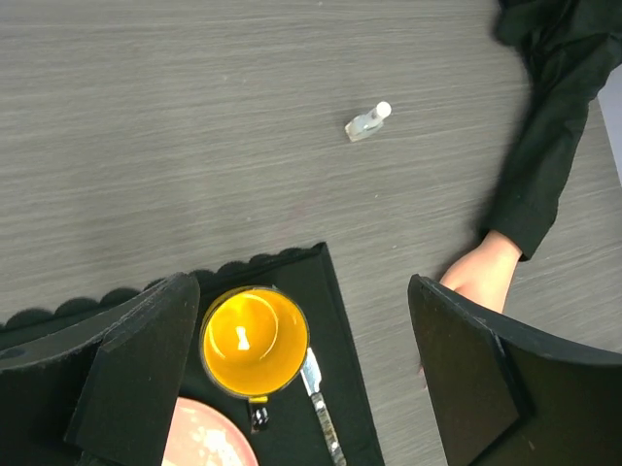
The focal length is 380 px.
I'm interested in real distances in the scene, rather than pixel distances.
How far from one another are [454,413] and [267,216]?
32.9cm

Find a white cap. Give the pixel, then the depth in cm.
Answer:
(384,110), 39.4 cm

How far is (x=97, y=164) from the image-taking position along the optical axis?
36.9cm

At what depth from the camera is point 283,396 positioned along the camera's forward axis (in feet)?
1.269

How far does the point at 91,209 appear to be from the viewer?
14.27 inches

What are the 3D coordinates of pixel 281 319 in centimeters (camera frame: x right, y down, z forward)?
(-3.0, 8.4, 37.6)

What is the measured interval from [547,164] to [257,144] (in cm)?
35.8

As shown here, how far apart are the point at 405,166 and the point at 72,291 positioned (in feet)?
1.260

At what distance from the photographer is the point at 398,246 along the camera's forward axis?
45.6cm

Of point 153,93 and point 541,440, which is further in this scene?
point 153,93

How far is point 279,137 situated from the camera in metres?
0.427

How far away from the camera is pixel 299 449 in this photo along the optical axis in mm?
386

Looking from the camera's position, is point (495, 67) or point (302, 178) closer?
point (302, 178)

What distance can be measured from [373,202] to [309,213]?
0.081m

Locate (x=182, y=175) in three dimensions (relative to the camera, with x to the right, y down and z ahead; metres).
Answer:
(-0.133, -0.061, 0.391)

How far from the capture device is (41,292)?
1.123 ft

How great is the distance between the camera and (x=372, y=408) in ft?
1.389
